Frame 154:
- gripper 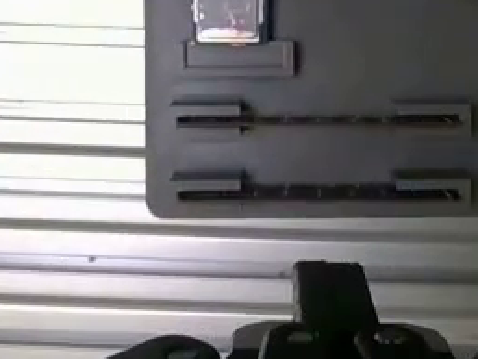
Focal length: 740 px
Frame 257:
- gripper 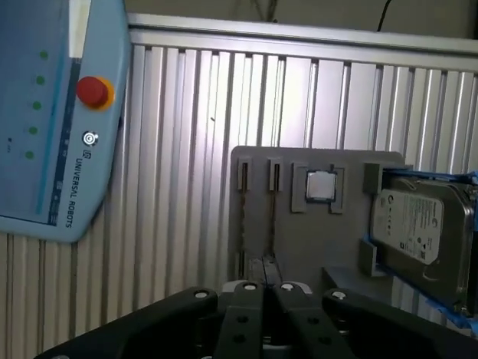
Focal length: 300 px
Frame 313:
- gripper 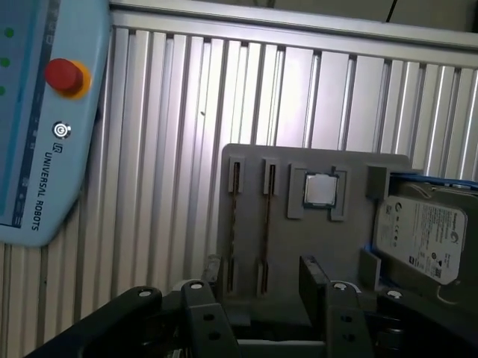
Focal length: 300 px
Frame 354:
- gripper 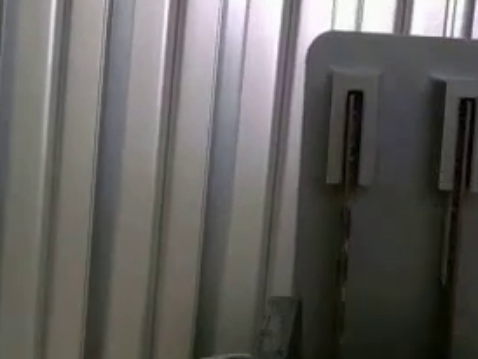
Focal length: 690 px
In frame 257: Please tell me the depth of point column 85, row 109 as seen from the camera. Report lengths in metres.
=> Looking through the camera, point column 85, row 109 is about 0.327 m away.
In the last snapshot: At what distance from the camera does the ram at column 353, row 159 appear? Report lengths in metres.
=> The estimated depth of the ram at column 353, row 159 from the camera is 0.219 m.
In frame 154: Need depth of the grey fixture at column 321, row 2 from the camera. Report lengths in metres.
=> The camera sees the grey fixture at column 321, row 2 at a depth of 0.355 m.
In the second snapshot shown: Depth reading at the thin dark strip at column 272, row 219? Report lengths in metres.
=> Along the camera's viewing axis, the thin dark strip at column 272, row 219 is 0.361 m out.
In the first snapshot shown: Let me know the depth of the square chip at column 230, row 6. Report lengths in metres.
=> From where the picture was taken, the square chip at column 230, row 6 is about 0.347 m away.
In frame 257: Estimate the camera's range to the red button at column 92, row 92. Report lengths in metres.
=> The estimated depth of the red button at column 92, row 92 from the camera is 0.308 m.
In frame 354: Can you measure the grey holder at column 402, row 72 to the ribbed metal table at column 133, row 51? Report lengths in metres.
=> The grey holder at column 402, row 72 and the ribbed metal table at column 133, row 51 sit about 0.095 m from each other.
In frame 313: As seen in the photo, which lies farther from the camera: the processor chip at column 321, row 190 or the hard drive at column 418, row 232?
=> Comparing the processor chip at column 321, row 190 with the hard drive at column 418, row 232, the object at greater depth is the processor chip.
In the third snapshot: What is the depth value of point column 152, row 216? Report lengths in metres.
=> Relative to the camera, point column 152, row 216 sits at a depth of 0.326 m.
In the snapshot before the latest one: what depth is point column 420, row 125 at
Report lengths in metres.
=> Looking through the camera, point column 420, row 125 is about 0.327 m away.
